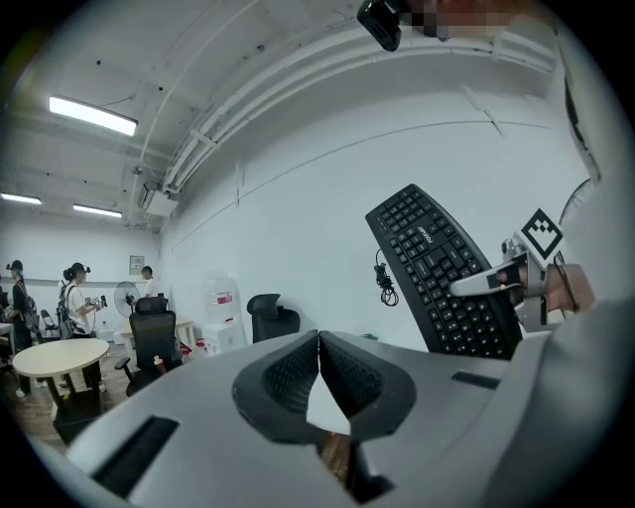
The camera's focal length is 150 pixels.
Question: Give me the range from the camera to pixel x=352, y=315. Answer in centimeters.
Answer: roughly 90 cm

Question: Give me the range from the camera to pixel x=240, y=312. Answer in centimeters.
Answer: roughly 140 cm

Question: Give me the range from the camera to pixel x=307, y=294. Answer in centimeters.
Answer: roughly 106 cm

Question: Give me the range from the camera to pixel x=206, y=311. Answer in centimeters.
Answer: roughly 121 cm

